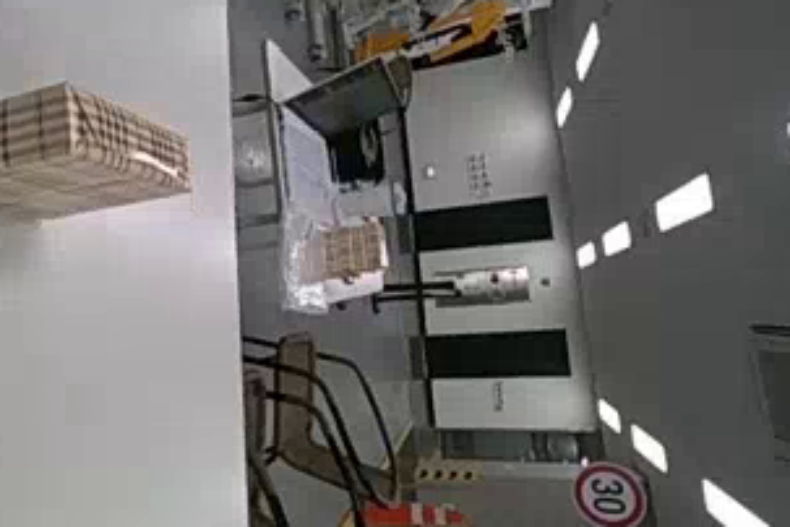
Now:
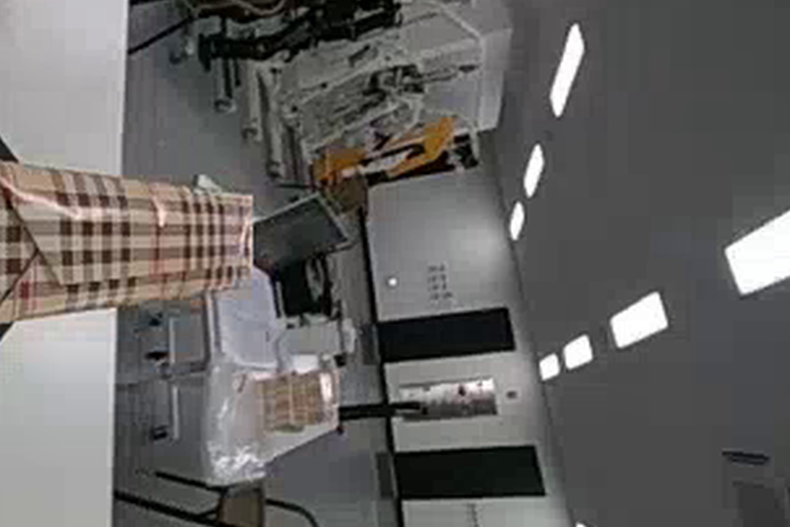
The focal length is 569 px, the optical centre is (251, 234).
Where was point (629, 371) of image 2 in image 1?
[669, 255]
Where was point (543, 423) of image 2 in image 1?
[575, 310]
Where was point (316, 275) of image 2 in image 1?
[370, 142]
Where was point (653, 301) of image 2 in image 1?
[700, 183]
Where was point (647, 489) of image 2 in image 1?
[673, 365]
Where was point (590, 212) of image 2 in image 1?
[645, 94]
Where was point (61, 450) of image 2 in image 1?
[206, 228]
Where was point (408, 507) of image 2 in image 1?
[437, 385]
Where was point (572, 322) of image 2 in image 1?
[614, 209]
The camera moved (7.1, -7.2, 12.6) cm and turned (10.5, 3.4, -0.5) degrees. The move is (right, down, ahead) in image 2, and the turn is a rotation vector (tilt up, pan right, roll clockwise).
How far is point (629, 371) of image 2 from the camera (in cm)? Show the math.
Same point in image 1: (669, 255)
Lens distortion: small
Corrected for the turn = (669, 255) rotated by (-10.5, -3.4, 0.5) degrees = (628, 362)
Shift in y = 362 - 371 = -9 px, too small to triangulate
Depth: about 516.9 cm
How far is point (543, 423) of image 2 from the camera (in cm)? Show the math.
Same point in image 1: (575, 310)
Lens distortion: small
Corrected for the turn = (575, 310) rotated by (-10.5, -3.4, 0.5) degrees = (543, 419)
Shift in y = 419 - 423 = -4 px, too small to triangulate
Depth: about 926.7 cm
